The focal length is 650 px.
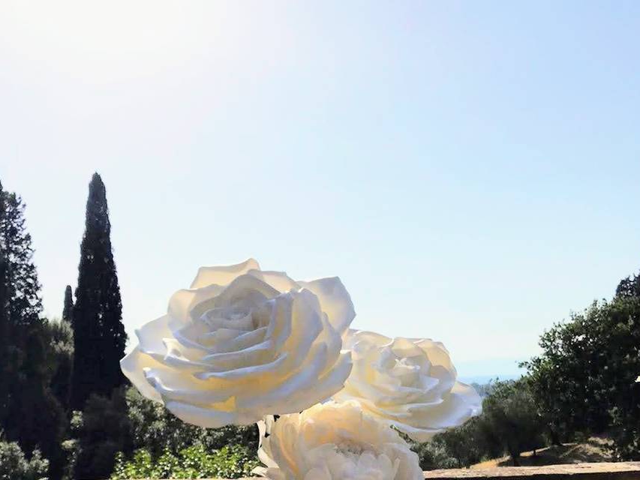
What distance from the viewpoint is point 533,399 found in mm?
13416

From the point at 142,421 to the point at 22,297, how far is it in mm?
7134

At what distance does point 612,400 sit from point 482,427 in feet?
11.6

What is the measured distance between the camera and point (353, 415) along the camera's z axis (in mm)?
723

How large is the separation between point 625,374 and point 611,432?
1.19 m

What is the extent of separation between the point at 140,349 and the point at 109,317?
53.9 ft

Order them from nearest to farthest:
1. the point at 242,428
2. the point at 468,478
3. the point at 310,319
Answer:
the point at 310,319
the point at 468,478
the point at 242,428

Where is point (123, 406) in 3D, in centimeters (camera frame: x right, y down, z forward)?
(-404, 343, 1332)

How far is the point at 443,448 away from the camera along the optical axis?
1436cm

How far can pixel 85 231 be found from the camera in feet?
55.5

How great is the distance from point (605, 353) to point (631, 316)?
3.10 feet

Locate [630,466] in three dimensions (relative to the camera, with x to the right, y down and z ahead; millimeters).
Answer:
(1411, 1028, 2978)

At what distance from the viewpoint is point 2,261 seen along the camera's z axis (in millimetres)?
16369

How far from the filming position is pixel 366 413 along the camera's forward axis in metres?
0.74

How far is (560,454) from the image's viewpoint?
14045 mm

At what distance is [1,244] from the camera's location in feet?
54.6

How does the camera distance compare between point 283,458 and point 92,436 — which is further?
point 92,436

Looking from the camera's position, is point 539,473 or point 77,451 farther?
point 77,451

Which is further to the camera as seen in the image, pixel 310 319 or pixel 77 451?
pixel 77 451

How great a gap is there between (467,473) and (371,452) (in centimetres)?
239

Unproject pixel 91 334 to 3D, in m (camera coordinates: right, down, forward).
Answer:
(-5.57, 2.31, 15.76)

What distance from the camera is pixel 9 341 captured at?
15.8 metres

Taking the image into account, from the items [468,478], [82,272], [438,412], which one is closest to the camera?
[438,412]
